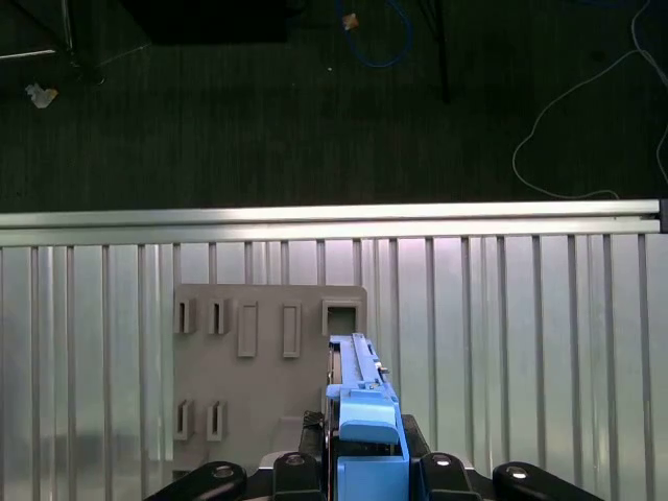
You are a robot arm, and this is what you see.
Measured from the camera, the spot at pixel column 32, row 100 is 126.2 cm away.
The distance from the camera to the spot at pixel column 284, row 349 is 43.5 cm.
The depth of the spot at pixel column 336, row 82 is 127.6 cm.
